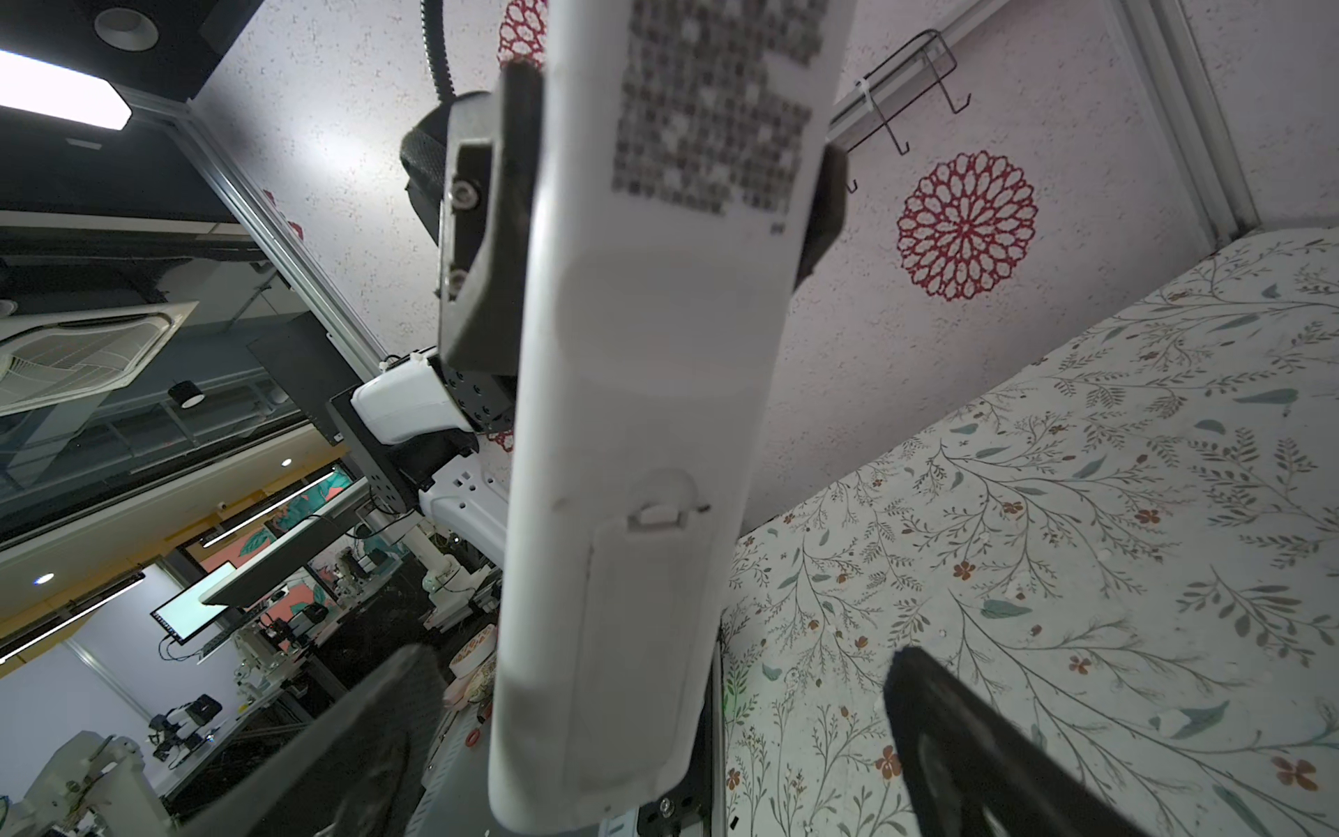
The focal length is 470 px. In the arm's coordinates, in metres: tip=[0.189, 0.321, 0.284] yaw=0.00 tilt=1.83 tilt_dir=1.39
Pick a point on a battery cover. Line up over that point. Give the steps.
Battery cover: at (637, 637)
Spot straight below the gripper: (660, 673)
Gap right in the picture ≈ 0.002 m
Gap up in the picture ≈ -0.003 m
Picture right, in the arm's axes = (cos(yaw), sin(yaw)) = (cos(0.00), sin(0.00)) = (1.000, 0.000)
Picture up, in the arm's axes = (-sin(yaw), cos(yaw)) = (0.000, 1.000)
Move = gap right · picture right + gap up · picture up = 0.002 · (1.000, 0.000) + (-0.003) · (0.000, 1.000) = (0.002, -0.003) m
Target = tip + move = (0.189, 0.321) + (0.002, -0.003) = (0.191, 0.318) m
Length of the move = √(0.002² + (-0.003)²) = 0.004 m
Lined up before the move (within 0.02 m)? 0.004 < 0.02, so yes
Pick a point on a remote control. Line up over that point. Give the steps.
Remote control: at (637, 363)
Spot straight below the gripper: (660, 673)
Gap right in the picture ≈ 0.030 m (measured in the arm's xy plane; from this camera angle, the point appears left of the landing spot)
Gap up in the picture ≈ -0.010 m (measured in the arm's xy plane; from this camera angle, the point appears above the landing spot)
Picture right, in the arm's axes = (cos(yaw), sin(yaw)) = (cos(0.00), sin(0.00)) = (1.000, 0.000)
Picture up, in the arm's axes = (-sin(yaw), cos(yaw)) = (0.000, 1.000)
Move = gap right · picture right + gap up · picture up = 0.030 · (1.000, 0.000) + (-0.010) · (0.000, 1.000) = (0.030, -0.010) m
Target = tip + move = (0.189, 0.321) + (0.030, -0.010) = (0.219, 0.311) m
Length of the move = √(0.030² + (-0.010)²) = 0.032 m
Lined up before the move (within 0.02 m)? 0.032 ≥ 0.02, so no
